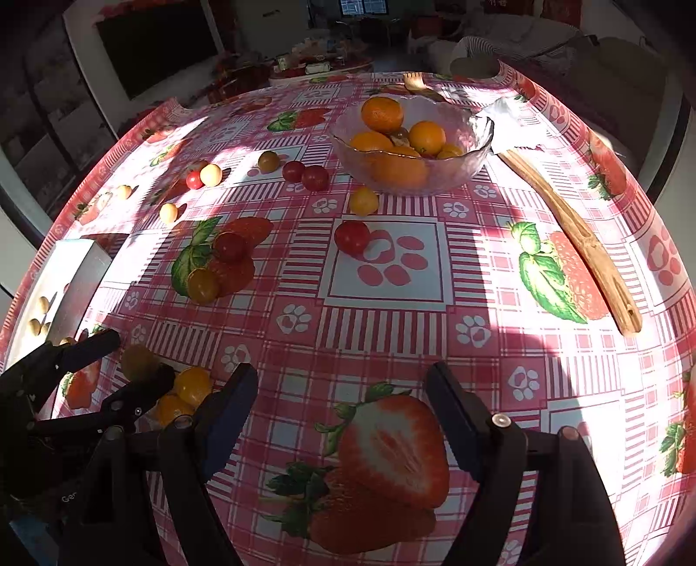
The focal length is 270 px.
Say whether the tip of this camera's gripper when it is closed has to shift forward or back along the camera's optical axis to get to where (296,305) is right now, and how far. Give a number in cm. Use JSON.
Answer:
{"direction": "forward", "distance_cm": 2.1}

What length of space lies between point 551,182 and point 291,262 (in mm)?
245

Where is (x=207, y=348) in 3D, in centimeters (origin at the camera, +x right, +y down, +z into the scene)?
(-8.0, 3.0, 14.4)

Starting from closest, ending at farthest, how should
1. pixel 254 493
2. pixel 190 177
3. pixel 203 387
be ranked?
pixel 254 493
pixel 203 387
pixel 190 177

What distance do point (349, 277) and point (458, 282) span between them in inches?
2.51

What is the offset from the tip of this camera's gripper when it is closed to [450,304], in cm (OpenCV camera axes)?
(5.8, -3.3, 0.7)

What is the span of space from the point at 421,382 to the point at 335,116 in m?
0.32

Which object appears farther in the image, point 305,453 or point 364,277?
point 364,277

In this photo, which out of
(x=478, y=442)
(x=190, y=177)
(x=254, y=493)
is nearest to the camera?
(x=478, y=442)

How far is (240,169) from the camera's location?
0.25 metres

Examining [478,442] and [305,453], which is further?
[305,453]

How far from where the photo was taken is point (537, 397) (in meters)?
0.10

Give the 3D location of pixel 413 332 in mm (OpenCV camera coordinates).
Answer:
(36, 18, 132)

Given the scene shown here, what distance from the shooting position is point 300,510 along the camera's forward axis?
0.308ft

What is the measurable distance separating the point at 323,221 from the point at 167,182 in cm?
25.9

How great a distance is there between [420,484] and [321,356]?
8.0 cm

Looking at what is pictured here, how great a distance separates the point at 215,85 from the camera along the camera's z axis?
2153 mm

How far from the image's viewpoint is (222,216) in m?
0.21

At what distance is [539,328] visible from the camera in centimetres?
11.9

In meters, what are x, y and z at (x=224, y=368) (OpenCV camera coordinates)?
(-0.065, 0.040, 0.136)

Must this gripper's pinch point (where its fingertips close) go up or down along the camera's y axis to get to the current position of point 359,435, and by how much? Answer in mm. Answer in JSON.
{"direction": "down", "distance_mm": 26}

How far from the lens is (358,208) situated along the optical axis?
0.17 m

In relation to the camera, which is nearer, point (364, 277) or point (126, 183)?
point (364, 277)

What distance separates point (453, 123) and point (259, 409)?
0.868ft

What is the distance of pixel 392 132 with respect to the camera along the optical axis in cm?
19.2

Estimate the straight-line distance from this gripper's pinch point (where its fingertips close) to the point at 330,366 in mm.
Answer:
7

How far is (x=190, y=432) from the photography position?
0.07m
